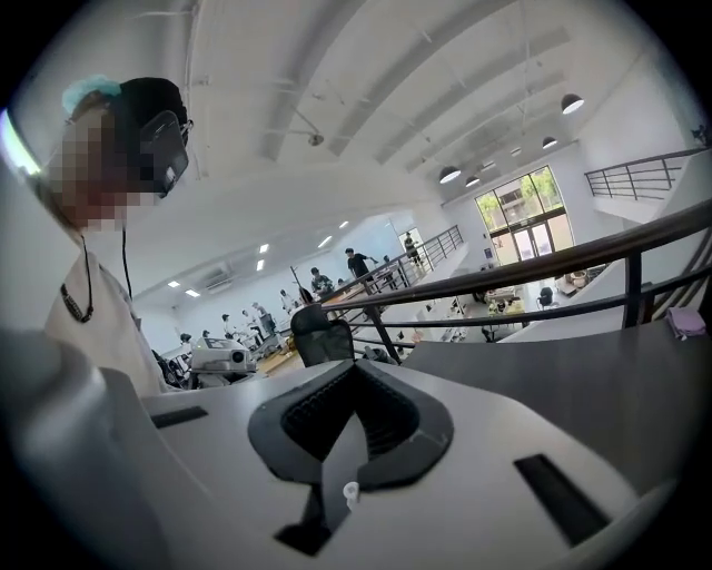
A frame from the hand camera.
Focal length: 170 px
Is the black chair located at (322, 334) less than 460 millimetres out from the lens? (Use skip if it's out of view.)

no

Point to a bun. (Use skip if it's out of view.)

skip

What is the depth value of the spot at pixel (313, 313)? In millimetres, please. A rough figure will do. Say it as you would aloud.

one thousand fifty-seven millimetres

